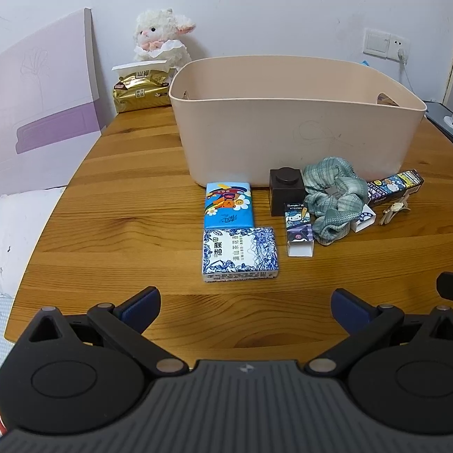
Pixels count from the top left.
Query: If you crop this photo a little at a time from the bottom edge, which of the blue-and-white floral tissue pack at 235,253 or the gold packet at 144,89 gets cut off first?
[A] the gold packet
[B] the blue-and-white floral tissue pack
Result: [B] the blue-and-white floral tissue pack
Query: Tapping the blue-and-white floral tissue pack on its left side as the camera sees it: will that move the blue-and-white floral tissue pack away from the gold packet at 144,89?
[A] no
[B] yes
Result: [B] yes
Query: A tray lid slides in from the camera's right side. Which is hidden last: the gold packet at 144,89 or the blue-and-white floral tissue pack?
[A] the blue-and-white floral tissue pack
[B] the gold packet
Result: [B] the gold packet
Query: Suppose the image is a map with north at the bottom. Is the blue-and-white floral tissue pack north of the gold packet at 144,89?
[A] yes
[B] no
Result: [A] yes
